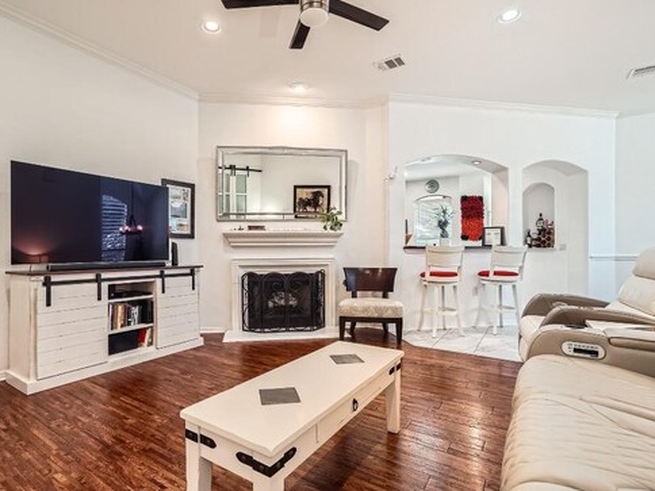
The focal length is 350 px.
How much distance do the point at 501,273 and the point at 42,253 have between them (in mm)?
4582

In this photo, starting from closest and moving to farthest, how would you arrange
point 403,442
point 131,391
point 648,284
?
point 403,442, point 131,391, point 648,284

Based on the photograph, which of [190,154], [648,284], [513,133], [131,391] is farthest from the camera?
[513,133]

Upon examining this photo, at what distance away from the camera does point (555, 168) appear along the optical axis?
5265mm

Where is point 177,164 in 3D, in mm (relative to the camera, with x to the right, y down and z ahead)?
(-1715, -922, 3804)

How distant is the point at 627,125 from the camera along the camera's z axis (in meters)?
5.05

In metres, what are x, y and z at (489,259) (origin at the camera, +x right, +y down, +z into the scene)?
(2.04, 0.17, 4.73)

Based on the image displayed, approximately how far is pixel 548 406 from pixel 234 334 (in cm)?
315

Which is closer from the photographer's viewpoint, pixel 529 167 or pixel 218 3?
pixel 218 3

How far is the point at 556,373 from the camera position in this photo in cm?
161

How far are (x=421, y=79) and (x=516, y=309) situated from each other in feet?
9.55

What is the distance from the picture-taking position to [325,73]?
369cm

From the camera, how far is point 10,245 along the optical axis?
248 centimetres

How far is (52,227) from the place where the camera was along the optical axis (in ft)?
8.29

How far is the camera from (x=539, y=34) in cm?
315

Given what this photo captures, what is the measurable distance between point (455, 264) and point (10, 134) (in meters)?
4.25

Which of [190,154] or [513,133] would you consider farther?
[513,133]

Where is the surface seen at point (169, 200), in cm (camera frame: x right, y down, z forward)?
(-177, -50, 371)

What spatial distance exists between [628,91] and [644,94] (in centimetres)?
25

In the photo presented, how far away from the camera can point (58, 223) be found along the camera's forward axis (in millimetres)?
2570

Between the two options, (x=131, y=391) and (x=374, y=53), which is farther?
(x=374, y=53)

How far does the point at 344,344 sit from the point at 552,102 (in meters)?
4.32

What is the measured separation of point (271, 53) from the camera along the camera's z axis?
128 inches
